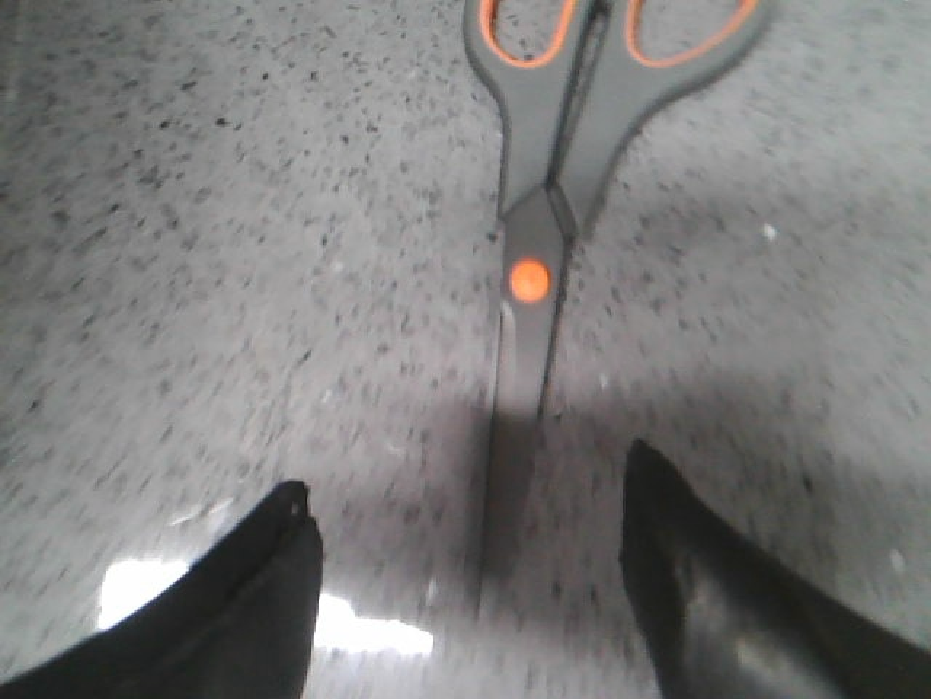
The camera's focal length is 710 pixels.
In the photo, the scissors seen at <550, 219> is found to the right of the gripper.
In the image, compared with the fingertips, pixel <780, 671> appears lower.
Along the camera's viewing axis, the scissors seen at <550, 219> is 18.0 cm out.
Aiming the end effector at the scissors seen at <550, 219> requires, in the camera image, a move up.
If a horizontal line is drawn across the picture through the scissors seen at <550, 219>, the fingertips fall below it.
